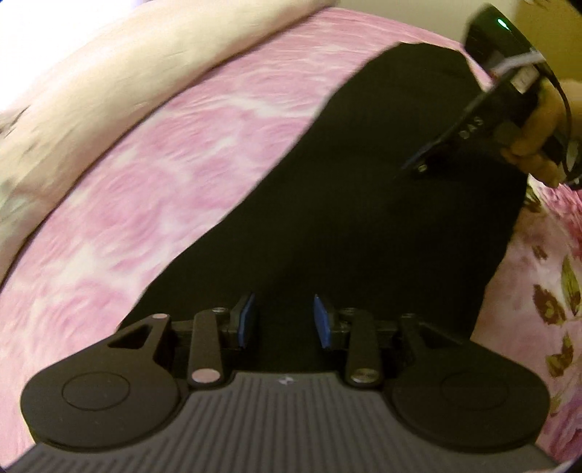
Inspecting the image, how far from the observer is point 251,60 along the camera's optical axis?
1.535 feet

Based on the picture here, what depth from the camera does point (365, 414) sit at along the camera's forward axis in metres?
0.051

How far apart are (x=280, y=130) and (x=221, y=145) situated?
0.080 m

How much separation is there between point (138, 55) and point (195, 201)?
0.315 meters

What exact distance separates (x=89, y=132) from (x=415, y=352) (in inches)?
16.66

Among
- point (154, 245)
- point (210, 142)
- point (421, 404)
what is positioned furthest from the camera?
point (210, 142)

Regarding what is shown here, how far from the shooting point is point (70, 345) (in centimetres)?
20.4

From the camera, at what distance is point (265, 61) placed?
0.464m

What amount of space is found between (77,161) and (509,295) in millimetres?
520

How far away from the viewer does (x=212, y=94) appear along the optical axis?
39.8 centimetres

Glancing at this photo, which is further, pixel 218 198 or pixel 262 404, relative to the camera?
pixel 218 198

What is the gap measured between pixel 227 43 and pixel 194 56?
86mm

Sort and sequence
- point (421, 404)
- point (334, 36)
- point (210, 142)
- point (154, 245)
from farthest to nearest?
point (334, 36) > point (210, 142) > point (154, 245) > point (421, 404)

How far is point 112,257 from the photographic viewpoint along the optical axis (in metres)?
0.251

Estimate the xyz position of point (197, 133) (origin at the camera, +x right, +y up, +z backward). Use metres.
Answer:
(-0.124, 0.153, -0.343)

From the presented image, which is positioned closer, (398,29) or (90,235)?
(90,235)

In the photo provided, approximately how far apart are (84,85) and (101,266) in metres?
0.299

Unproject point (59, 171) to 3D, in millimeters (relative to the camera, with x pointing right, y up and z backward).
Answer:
(-305, 97, -262)

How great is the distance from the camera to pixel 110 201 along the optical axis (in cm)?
28.9

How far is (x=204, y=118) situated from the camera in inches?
14.24

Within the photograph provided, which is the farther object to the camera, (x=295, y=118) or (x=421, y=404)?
(x=295, y=118)

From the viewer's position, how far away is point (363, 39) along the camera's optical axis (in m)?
0.551

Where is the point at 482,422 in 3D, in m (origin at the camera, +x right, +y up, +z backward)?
(0.043, -0.040, -0.039)
